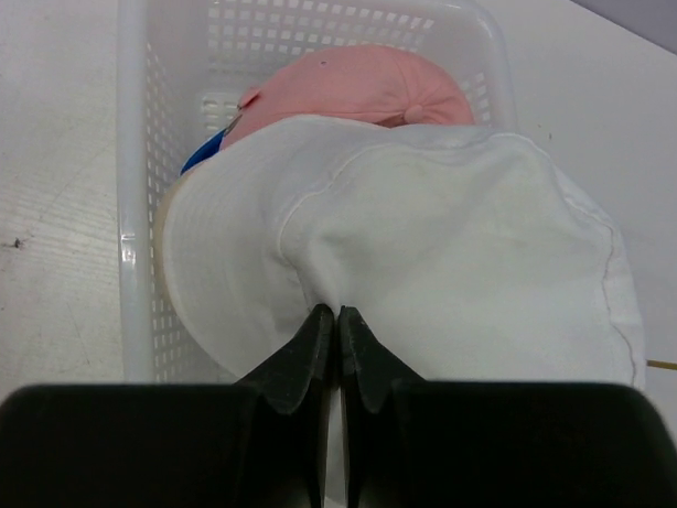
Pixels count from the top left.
Input: At what distance from the camera does point (x=18, y=50) appear? Give it in meters. A rough figure will do.
Output: Point (x=18, y=50) sits about 0.32 m away.
Input: Can you tell how far point (x=342, y=21) is from the camera? Give it in meters. A rough figure will do.
Output: The camera is 0.31 m from point (x=342, y=21).
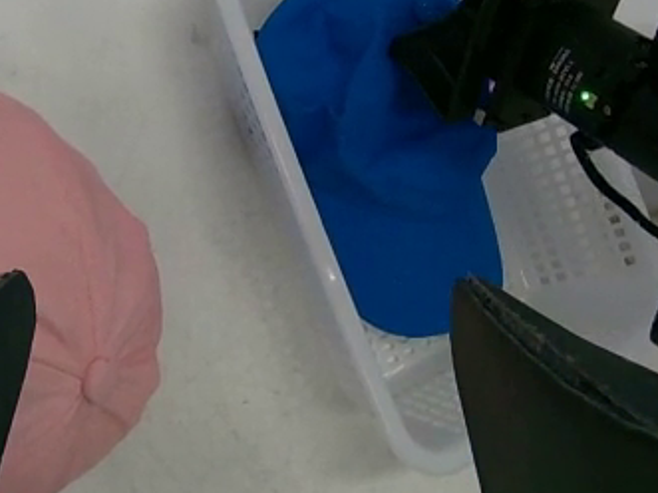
Input: At what distance from the camera does point (x=311, y=490) appear? Give it in meters. A rough figure will do.
Output: Point (x=311, y=490) sits about 0.52 m away.
Input: Can you tell how far point (x=410, y=340) is from the camera? Give it in meters. A rough figure will do.
Output: The camera is 0.57 m from point (x=410, y=340).
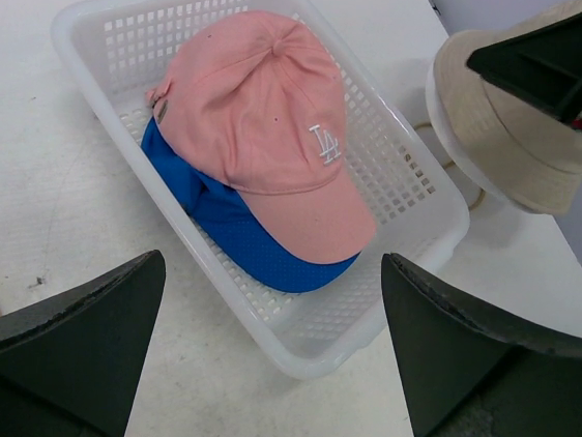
Input: At what distance from the camera does point (x=112, y=73) appear? Give it in meters. A rough figure will do.
Output: Point (x=112, y=73) sits about 0.37 m away.
Input: Can you tell how far point (x=180, y=316) is from the camera? Give it in meters. A rough figure will do.
Output: The camera is 0.36 m from point (x=180, y=316).
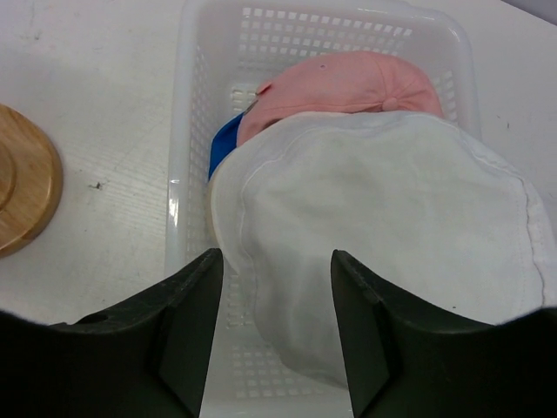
Input: At what distance from the camera does point (x=337, y=195) appear? Give it in meters. A rough figure will do.
Output: Point (x=337, y=195) sits about 0.16 m away.
Input: Can you tell how far point (x=92, y=276) is from the camera? Give it in meters. A rough figure will do.
Output: The camera is 0.33 m from point (x=92, y=276).
